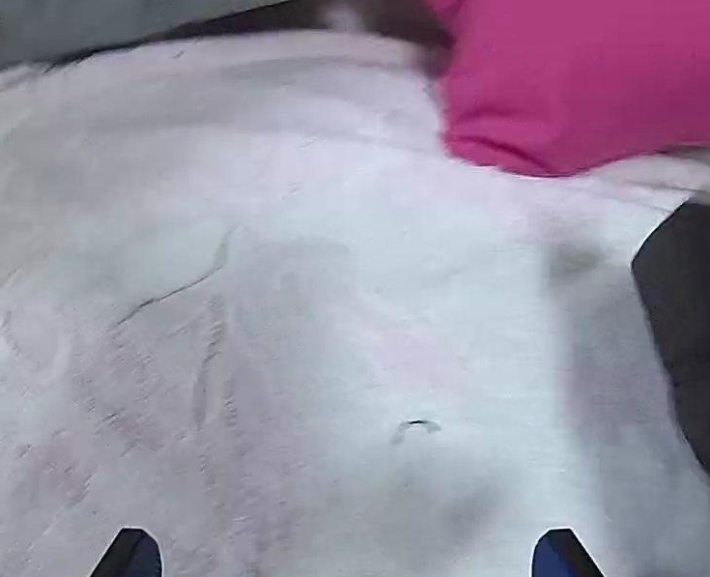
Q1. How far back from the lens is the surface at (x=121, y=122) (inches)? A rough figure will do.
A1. 12

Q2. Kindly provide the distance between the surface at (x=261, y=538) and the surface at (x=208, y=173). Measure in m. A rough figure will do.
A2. 0.18

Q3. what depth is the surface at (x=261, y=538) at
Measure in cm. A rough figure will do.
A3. 17

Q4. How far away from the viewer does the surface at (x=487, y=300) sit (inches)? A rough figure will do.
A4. 9

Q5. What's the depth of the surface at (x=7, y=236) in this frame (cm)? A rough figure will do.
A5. 25

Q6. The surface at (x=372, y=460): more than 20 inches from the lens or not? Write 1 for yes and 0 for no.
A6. 0

